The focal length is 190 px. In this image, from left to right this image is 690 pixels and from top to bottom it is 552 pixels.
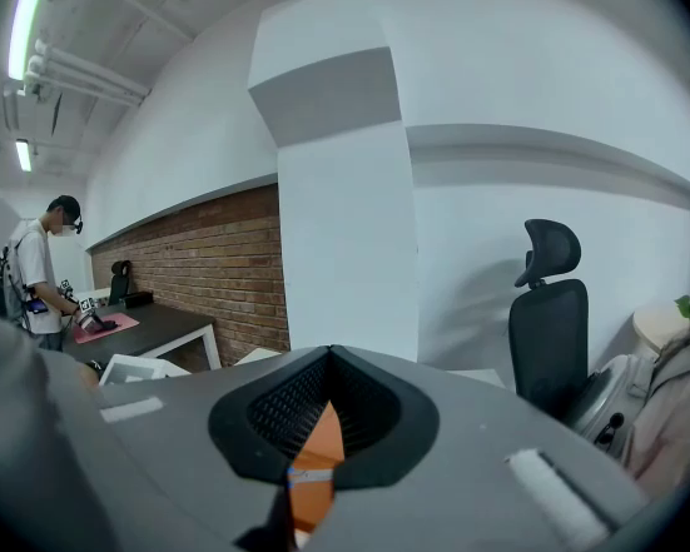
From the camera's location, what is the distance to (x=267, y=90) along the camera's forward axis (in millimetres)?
358

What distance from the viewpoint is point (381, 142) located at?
44.9 centimetres

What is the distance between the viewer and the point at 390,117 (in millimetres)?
417

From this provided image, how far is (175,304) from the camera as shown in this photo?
1.113 m

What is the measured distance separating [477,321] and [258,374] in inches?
31.41

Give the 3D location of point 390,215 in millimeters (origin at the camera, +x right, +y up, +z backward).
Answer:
(122, 160, -484)

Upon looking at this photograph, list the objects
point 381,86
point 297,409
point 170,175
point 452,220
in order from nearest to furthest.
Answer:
point 297,409, point 381,86, point 452,220, point 170,175

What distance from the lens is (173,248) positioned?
1019 mm

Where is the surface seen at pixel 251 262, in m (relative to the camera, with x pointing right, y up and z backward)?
(-0.461, 0.062, -0.861)

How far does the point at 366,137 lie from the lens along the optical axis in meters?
0.455

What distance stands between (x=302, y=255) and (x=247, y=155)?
0.492 metres

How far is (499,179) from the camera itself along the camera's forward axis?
1.728 feet

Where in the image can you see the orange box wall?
(312, 465)

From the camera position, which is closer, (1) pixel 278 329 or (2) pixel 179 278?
(1) pixel 278 329

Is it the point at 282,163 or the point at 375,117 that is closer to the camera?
the point at 375,117

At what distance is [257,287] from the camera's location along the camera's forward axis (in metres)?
0.877

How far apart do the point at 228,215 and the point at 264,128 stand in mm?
488

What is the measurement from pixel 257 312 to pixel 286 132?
81.5 centimetres
